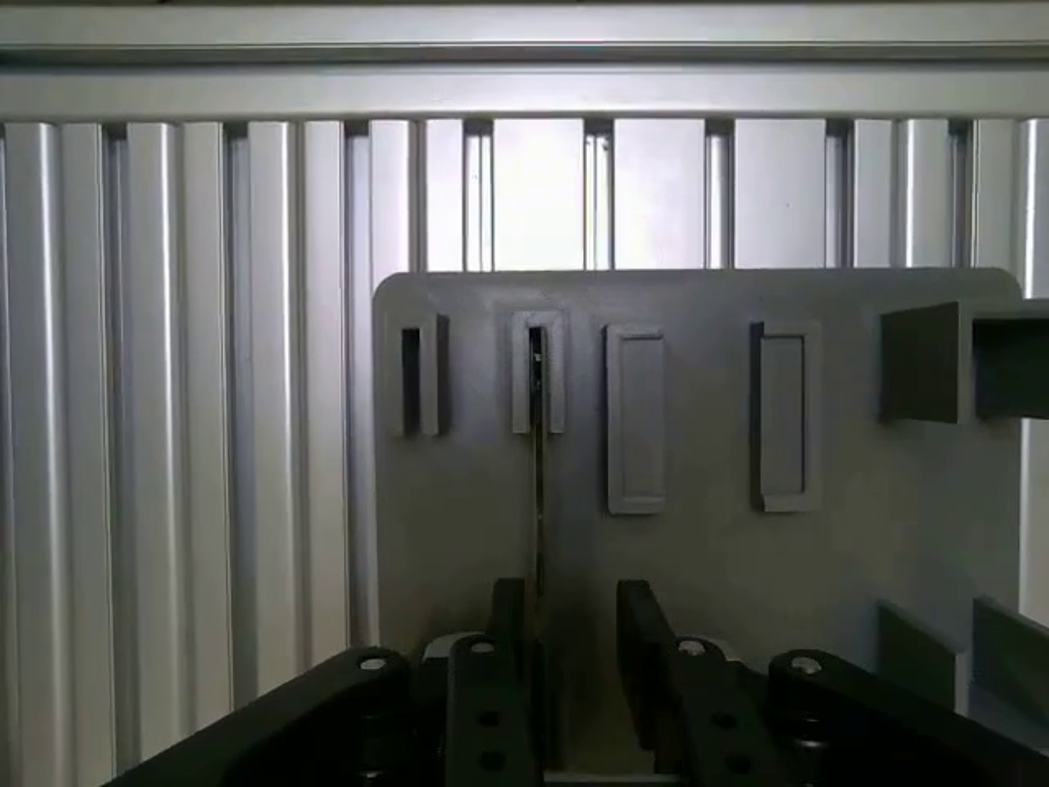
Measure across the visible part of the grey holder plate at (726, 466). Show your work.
Actual size ≈ 20.7 cm
Opposite edges: (378, 521), (1018, 515)
Size in the image = sqrt((1018 - 378)^2 + (521 - 515)^2) = 640 px
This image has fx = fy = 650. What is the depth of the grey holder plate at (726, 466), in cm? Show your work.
Distance = focal length * actual size / size in the image = 650 * 20.7 / 640 = 21.0 cm
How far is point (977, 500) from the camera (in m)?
0.21
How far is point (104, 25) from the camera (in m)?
0.21
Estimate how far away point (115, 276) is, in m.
0.21
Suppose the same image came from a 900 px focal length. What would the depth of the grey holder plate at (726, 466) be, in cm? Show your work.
Distance = focal length * actual size / size in the image = 900 * 20.7 / 640 = 29.1 cm
